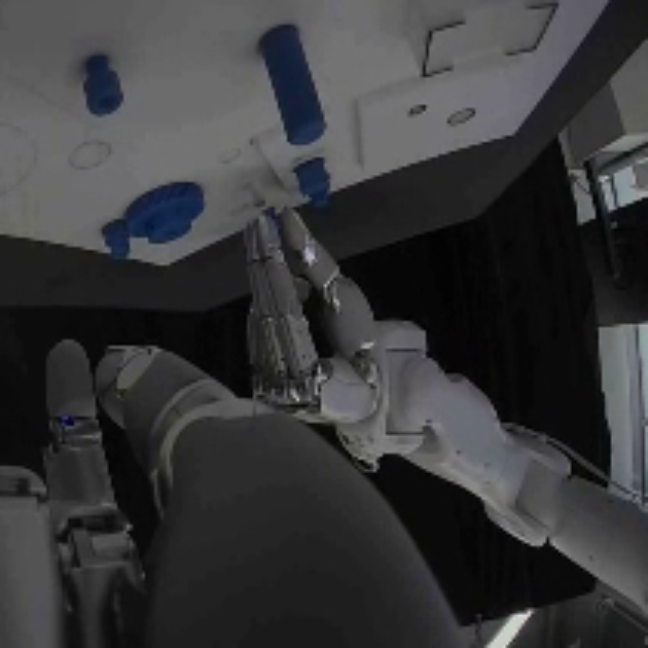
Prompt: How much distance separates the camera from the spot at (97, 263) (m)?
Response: 0.356 metres

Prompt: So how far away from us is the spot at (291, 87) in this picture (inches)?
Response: 6.3 inches

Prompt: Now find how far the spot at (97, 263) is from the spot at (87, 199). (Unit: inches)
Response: 5.5 inches

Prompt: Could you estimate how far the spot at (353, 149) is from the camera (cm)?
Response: 33.6 centimetres

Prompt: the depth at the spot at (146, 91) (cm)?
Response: 16.1 centimetres

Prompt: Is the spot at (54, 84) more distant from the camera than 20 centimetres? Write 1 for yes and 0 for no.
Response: 0

